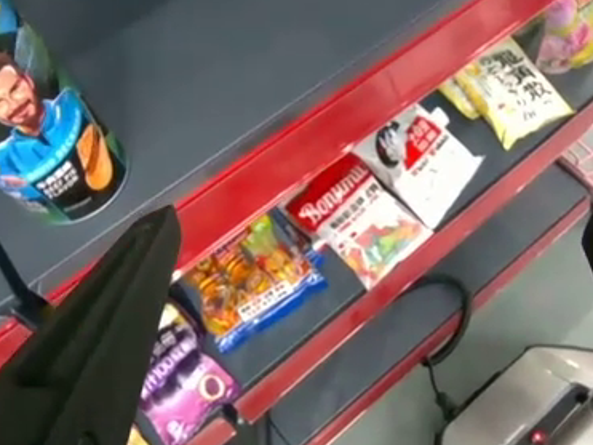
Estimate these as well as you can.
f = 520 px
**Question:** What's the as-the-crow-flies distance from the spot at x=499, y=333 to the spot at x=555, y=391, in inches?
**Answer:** 10.0 in.

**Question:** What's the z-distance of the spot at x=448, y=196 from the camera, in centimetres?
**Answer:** 73.8 cm.

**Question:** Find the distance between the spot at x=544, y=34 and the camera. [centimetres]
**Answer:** 77.7 cm.

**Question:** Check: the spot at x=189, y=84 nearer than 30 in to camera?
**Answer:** Yes.

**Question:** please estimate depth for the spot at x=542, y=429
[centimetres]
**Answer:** 85.6 cm.

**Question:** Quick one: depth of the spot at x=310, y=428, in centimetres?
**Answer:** 101.1 cm.

